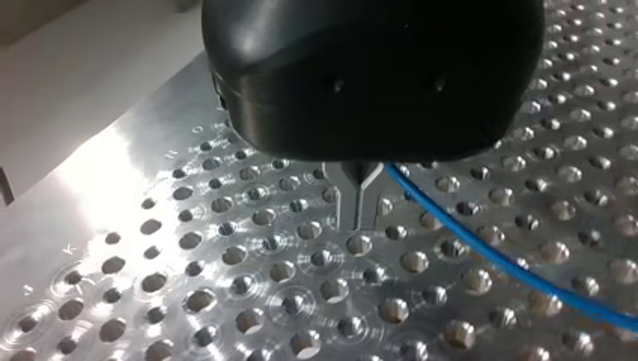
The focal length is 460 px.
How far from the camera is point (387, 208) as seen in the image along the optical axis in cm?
17.3

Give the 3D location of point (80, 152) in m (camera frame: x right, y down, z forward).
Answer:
(-0.118, -0.020, 0.223)

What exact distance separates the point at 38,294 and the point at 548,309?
17.0 cm

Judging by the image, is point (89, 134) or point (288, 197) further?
point (89, 134)

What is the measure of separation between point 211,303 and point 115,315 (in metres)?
0.032

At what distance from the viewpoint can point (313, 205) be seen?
0.178 meters

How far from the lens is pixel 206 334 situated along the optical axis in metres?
0.143

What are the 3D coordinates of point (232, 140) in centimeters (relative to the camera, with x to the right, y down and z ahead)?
(-4.3, -2.6, 21.6)

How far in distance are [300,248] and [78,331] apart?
77 millimetres

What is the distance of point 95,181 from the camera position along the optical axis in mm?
205

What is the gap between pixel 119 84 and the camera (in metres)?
0.280

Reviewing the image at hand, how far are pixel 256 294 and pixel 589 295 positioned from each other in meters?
0.103

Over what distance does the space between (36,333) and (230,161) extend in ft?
0.316

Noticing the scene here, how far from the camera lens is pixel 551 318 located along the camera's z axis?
134 millimetres

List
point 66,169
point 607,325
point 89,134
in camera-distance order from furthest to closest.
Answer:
point 89,134, point 66,169, point 607,325

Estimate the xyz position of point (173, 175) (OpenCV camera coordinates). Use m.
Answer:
(-0.066, -0.009, 0.202)

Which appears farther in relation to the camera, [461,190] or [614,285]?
[461,190]

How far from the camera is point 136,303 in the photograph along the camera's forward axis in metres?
0.155

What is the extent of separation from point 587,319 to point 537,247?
28 millimetres

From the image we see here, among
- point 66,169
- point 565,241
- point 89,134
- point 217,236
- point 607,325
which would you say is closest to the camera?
point 607,325

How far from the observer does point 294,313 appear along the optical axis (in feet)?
0.474

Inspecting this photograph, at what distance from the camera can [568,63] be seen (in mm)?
228

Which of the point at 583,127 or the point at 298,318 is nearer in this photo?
the point at 298,318
